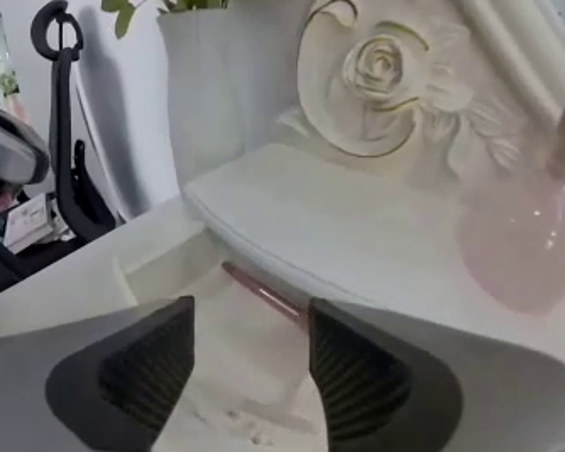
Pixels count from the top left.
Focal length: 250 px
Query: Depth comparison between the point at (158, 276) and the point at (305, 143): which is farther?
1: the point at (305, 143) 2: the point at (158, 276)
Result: 1
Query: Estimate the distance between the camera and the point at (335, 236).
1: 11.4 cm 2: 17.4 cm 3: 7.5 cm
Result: 2
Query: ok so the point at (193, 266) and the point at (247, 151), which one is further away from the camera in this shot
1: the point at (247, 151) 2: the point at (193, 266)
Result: 1
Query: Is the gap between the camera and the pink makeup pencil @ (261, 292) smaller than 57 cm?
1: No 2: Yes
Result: 2
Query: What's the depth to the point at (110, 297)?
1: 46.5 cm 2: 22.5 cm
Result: 2
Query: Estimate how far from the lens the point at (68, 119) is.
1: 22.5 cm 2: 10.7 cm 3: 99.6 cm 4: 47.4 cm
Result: 4
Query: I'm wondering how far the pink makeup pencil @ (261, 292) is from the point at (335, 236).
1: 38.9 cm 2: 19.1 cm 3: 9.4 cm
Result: 3
